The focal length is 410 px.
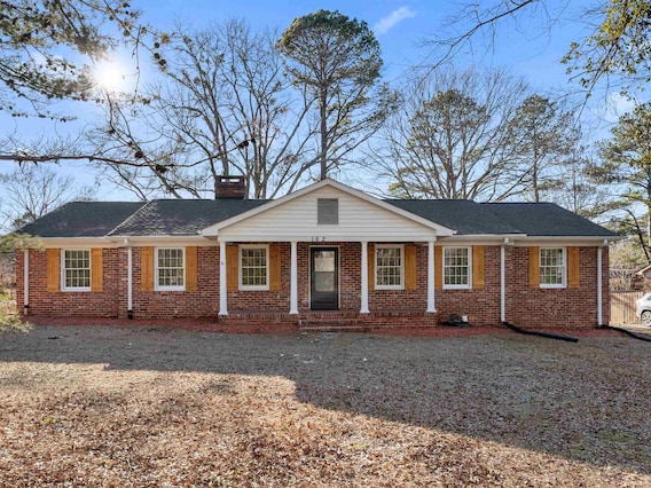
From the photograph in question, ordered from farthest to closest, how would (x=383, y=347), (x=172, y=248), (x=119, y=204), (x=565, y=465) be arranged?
1. (x=119, y=204)
2. (x=172, y=248)
3. (x=383, y=347)
4. (x=565, y=465)

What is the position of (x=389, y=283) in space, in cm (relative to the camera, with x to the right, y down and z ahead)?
(198, 123, 1269)

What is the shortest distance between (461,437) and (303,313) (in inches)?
308

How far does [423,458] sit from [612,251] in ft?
142

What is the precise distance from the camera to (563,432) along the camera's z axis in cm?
449

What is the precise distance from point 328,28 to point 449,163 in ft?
33.1

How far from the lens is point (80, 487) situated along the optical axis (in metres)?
3.14

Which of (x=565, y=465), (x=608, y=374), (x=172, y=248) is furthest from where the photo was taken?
(x=172, y=248)

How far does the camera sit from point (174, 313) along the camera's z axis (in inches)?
483

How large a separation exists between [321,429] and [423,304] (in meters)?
8.71

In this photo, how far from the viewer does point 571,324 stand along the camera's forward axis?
42.0 feet

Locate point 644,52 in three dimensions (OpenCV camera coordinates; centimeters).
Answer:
(321, -193, 412)

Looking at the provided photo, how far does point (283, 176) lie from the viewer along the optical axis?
23955mm

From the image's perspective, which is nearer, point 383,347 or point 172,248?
point 383,347

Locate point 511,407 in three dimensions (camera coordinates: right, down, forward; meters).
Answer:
(2.41, 2.12, 5.29)

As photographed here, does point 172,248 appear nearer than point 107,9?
No

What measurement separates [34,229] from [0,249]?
10659 mm

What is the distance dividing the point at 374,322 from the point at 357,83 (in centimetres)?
1536

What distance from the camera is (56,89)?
413 cm

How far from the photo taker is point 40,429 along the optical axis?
4.18 m

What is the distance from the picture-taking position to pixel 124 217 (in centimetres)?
1454

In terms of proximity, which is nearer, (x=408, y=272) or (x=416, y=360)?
(x=416, y=360)

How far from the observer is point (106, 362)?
734cm
